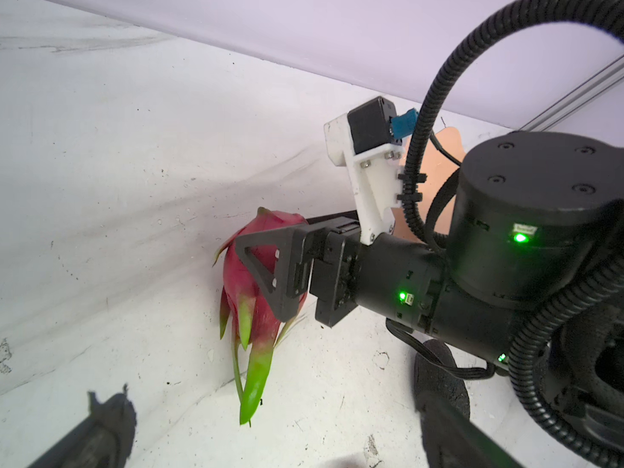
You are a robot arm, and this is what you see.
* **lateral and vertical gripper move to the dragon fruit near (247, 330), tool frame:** 2.8 cm left and 7.7 cm down
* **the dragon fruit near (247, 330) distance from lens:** 23.8 cm
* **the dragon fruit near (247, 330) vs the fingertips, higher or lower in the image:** higher
